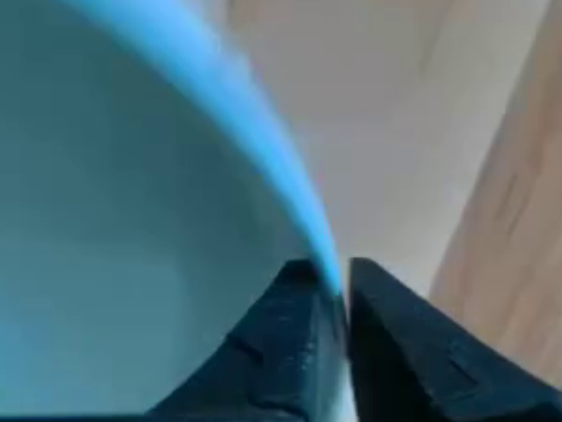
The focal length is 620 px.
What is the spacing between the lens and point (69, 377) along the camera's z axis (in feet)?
0.467

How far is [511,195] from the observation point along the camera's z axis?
0.120 metres

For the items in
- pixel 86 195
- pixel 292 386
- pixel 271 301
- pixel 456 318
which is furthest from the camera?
pixel 456 318

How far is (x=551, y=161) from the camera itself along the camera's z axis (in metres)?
0.115

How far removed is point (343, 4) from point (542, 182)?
0.054 meters

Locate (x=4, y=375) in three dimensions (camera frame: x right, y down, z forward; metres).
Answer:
(-0.064, 0.038, 0.142)

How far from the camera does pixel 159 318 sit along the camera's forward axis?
13.2cm

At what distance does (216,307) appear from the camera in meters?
0.129

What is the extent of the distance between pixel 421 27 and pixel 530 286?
0.222 feet

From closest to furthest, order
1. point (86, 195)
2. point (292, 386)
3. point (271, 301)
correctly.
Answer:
1. point (292, 386)
2. point (271, 301)
3. point (86, 195)

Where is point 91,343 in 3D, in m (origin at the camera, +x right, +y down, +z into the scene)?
(-0.042, 0.029, 0.136)

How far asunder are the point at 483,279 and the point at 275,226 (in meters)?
0.049

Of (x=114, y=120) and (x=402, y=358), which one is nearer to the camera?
(x=402, y=358)

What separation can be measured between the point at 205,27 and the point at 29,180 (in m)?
0.043

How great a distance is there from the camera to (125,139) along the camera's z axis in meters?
0.106

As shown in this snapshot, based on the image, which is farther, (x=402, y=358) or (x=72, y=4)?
(x=72, y=4)

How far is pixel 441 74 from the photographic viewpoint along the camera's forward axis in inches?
4.08

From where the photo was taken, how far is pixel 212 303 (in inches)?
5.08

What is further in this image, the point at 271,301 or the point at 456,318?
the point at 456,318

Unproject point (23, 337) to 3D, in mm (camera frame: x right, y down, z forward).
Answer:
(-56, 28, 135)

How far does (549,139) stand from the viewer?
0.112m
